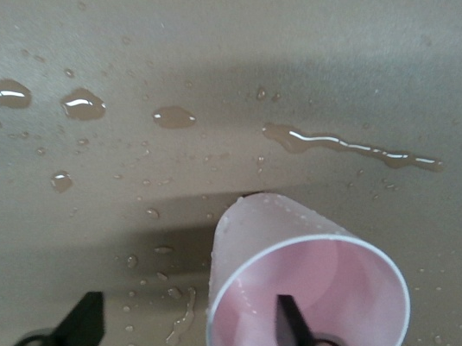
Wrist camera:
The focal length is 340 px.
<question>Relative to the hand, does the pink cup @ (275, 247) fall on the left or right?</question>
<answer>right</answer>
